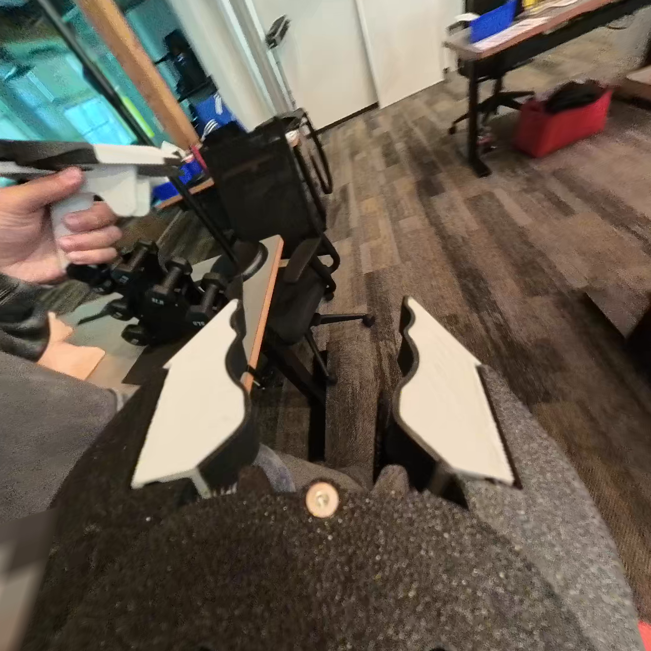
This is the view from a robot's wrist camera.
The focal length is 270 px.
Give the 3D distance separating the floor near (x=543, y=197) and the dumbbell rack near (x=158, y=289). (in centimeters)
211.3 centimeters
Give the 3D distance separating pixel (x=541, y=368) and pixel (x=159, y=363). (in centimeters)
138.5 centimeters
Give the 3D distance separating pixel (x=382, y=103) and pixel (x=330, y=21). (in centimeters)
109.6 centimeters
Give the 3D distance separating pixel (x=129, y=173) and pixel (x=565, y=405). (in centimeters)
134.1 centimeters
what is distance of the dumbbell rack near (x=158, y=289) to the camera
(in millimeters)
684 millimeters
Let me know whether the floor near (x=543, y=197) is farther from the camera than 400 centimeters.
No
